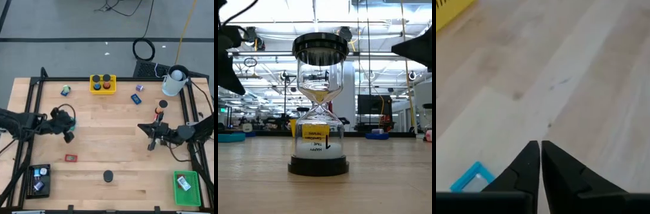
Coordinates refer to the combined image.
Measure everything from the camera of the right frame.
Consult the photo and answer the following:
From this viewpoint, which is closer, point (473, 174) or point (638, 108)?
point (473, 174)

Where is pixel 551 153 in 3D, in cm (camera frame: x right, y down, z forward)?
(0.3, 2.0, 9.0)

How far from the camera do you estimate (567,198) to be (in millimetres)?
68

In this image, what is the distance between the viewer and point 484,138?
215 mm

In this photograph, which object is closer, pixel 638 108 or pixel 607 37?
pixel 638 108

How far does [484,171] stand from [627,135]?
0.154 meters

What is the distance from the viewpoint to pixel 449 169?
19.6 cm

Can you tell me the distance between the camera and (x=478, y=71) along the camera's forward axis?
25.8cm

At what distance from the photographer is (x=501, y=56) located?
0.897 feet

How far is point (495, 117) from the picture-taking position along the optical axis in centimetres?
22.9

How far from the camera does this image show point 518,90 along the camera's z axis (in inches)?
9.83

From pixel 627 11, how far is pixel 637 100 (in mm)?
162

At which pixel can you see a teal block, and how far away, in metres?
[471, 177], 0.182 metres

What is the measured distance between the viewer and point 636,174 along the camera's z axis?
0.701 feet

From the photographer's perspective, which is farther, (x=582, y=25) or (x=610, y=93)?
(x=582, y=25)

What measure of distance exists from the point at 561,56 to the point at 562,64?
13mm

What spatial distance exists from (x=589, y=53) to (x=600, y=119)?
0.099 meters

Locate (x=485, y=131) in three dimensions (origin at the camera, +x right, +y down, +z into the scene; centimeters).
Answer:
(-6.3, 2.6, 22.0)
